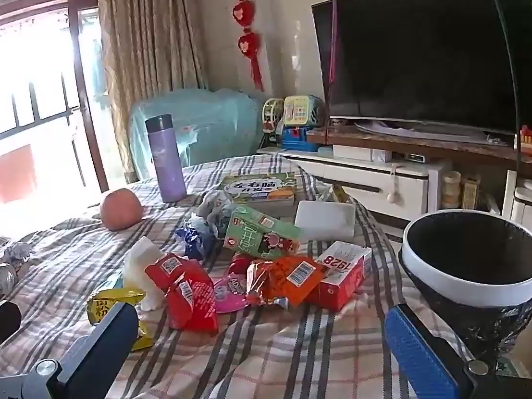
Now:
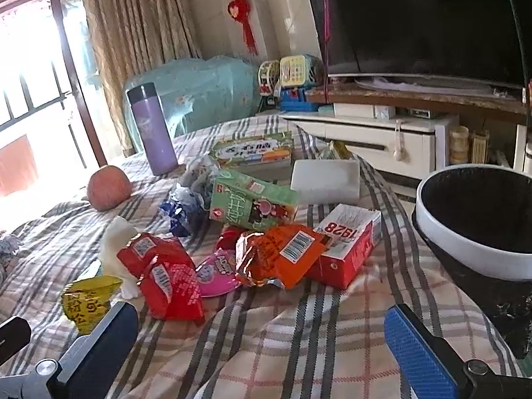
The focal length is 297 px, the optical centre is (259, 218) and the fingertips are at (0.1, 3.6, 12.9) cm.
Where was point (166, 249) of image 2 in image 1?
[190, 269]
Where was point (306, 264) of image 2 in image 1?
[308, 288]
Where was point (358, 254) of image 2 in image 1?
[351, 283]
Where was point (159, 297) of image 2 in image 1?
[181, 309]
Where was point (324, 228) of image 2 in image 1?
[323, 260]
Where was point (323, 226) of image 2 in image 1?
[322, 258]
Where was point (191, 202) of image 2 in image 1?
[206, 230]
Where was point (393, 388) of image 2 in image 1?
[378, 388]
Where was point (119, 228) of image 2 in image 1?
[144, 247]
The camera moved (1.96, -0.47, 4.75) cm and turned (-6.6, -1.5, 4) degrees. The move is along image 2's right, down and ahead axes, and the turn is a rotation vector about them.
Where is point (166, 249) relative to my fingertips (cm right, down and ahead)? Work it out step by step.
In image 1: (190, 269)
Lens distortion: small
Without the rotation = (190, 269) rotated by (6.6, 1.5, -4) degrees = (202, 238)
Parallax in x = 202 - 166 = 36 px
Pixels from centre = 202 - 259 = -57 px
Depth = (focal length * move right - pixels from centre * move ahead) / parallax = (297 * 1.96 - (-57) * 4.75) / 36 = (582.12 - (-270.75)) / 36 = 852.87 / 36 = 23.7 cm
Right of the camera: about -7.8 cm
Down from the camera: about 2.6 cm
From the fingertips = (right, down, depth) - fingertips = (-7.8, 2.6, 23.7) - (0.1, 3.6, 12.9) = (-7.9, -1.0, 10.8) cm
Would closing now pinch that exact spot? no
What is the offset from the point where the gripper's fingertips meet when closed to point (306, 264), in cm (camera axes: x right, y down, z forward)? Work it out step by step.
In image 1: (308, 288)
Lens distortion: too large to triangulate
Estimated depth: about 22.8 cm
Right of the camera = (x - centre x) * depth / focal length = (306 - 259) * 22.8 / 297 = 3.6 cm
Down from the camera = (y - centre y) * depth / focal length = (264 - 218) * 22.8 / 297 = 3.5 cm
From the fingertips = (right, down, depth) - fingertips = (3.6, 3.5, 22.8) - (0.1, 3.6, 12.9) = (3.5, -0.1, 9.9) cm
Would closing now pinch that exact spot? no
